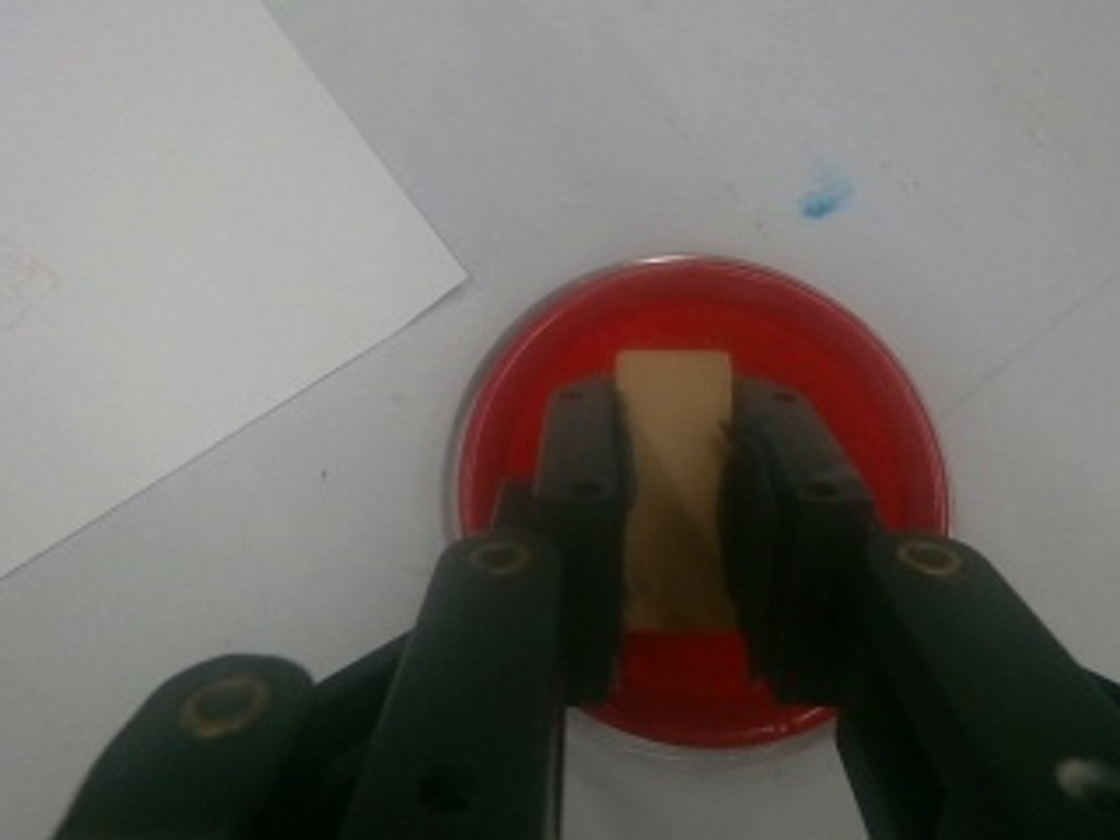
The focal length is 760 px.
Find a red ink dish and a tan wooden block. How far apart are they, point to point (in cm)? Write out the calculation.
Red ink dish: at (845, 376), depth: about 12.4 cm
Tan wooden block: at (673, 488), depth: about 9.7 cm
Difference across the image: about 3.4 cm
Depth difference = 12.4 - 9.7 = 2.7 cm
Distance = sqrt(difference across the image^2 + depth difference^2) = sqrt(3.4^2 + 2.7^2) = 4.3 cm
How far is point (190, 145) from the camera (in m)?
0.14
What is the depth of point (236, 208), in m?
0.14
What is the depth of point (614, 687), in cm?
8.1
